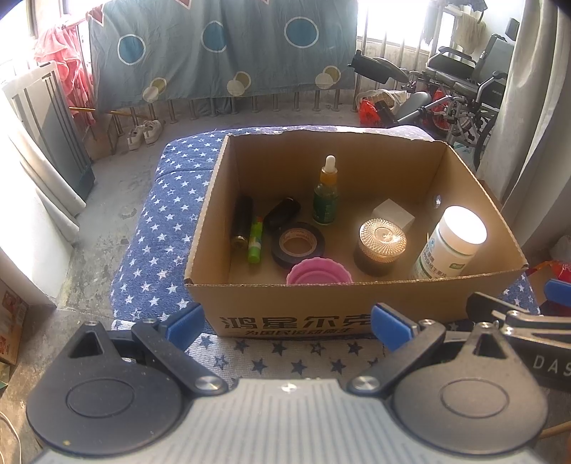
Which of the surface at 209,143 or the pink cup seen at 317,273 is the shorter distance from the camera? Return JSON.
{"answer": "pink cup seen at 317,273"}
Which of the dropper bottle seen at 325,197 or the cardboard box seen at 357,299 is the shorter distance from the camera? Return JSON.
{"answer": "cardboard box"}
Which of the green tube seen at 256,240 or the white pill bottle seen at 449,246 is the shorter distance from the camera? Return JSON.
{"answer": "white pill bottle"}
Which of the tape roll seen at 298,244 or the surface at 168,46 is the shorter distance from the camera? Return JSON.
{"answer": "tape roll seen at 298,244"}
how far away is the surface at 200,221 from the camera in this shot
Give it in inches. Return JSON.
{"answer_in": 8.7}
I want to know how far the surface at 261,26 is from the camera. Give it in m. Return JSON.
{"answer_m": 1.244}
